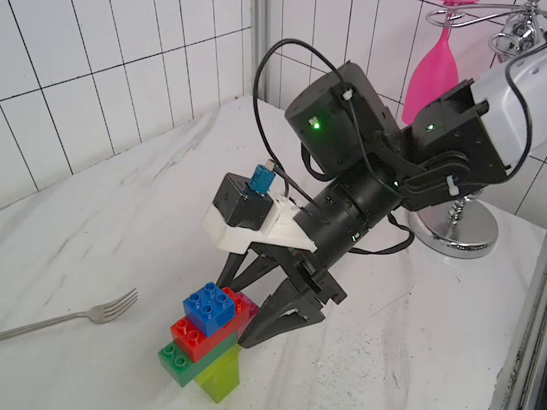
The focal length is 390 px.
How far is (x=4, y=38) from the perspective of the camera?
1.867ft

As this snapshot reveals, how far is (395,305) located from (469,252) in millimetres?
167

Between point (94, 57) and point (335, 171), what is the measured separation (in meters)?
0.51

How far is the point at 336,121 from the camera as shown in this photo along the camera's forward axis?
1.013ft

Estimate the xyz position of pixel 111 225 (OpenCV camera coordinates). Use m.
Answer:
(-0.225, 0.032, 0.574)

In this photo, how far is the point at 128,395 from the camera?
0.39m

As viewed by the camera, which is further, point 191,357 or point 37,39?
point 37,39

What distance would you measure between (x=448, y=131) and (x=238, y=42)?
707 mm

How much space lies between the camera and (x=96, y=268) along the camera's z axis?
51.3 centimetres

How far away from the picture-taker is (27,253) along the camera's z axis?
20.63 inches

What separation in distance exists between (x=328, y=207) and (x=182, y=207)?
33.4 cm

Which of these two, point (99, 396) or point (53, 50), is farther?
point (53, 50)

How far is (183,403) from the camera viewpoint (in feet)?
1.27

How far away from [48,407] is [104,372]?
0.06m

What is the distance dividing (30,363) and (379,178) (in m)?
0.40

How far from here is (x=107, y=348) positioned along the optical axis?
0.43m

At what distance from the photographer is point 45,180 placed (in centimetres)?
67.4

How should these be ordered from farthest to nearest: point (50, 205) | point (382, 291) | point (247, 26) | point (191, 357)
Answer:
point (247, 26)
point (50, 205)
point (382, 291)
point (191, 357)

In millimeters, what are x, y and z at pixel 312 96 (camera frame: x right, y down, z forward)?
(33, -78, 314)

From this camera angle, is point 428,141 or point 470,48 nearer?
point 428,141

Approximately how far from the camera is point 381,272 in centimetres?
53.8

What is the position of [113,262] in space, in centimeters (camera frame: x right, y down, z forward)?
(-20.5, 7.4, 52.3)

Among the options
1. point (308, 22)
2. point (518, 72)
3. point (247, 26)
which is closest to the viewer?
point (518, 72)
